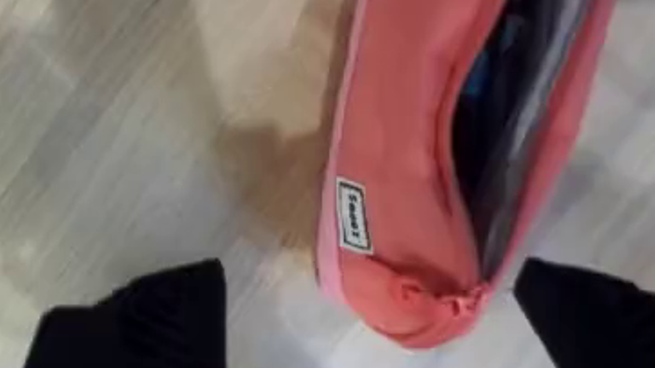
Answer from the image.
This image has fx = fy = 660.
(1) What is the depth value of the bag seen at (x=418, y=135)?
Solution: The estimated depth of the bag seen at (x=418, y=135) from the camera is 284 mm.
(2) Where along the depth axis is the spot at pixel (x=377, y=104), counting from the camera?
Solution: The spot at pixel (x=377, y=104) lies at roughly 303 mm from the camera.
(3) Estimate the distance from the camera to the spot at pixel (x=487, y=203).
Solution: The depth at the spot at pixel (x=487, y=203) is 296 mm.
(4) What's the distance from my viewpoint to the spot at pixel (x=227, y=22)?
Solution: The spot at pixel (x=227, y=22) appears at a camera distance of 312 mm.
